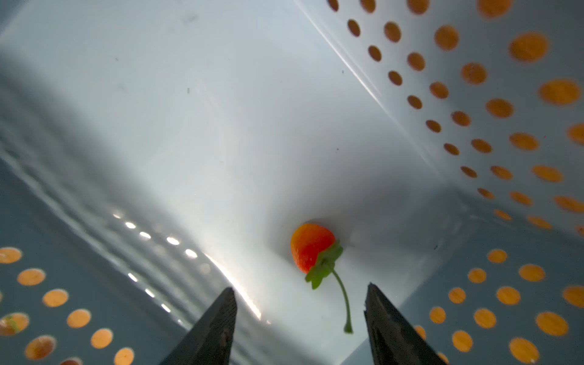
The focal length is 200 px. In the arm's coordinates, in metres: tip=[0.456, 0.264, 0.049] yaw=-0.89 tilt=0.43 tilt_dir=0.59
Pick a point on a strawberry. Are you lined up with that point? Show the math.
Strawberry: pixel (315, 247)
Going straight down, the gripper lands at: (292, 266)
Gap right in the picture ≈ 0.014 m
Gap up in the picture ≈ 0.014 m
Picture right, in the arm's axes = (cos(yaw), sin(yaw)) = (cos(-0.89), sin(-0.89)) = (0.629, -0.777)
Picture up, in the arm's axes = (-sin(yaw), cos(yaw)) = (0.777, 0.629)
Move = gap right · picture right + gap up · picture up = 0.014 · (0.629, -0.777) + 0.014 · (0.777, 0.629) = (0.020, -0.002) m
Target = tip + move = (0.456, 0.264) + (0.020, -0.002) = (0.476, 0.262) m
Length of the move = √(0.020² + (-0.002)²) = 0.02010 m
Lined up (within 0.02 m)? 0.02010 ≥ 0.02, so no
